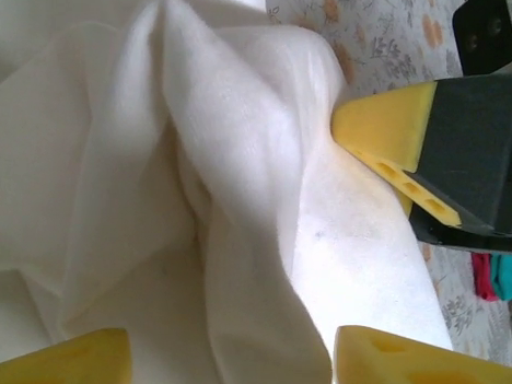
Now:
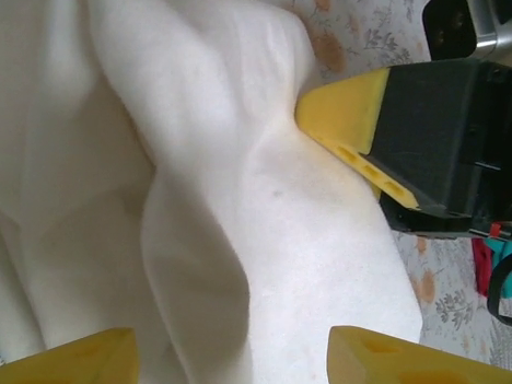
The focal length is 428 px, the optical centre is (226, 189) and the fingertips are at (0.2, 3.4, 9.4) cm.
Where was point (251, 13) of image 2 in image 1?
[297, 46]
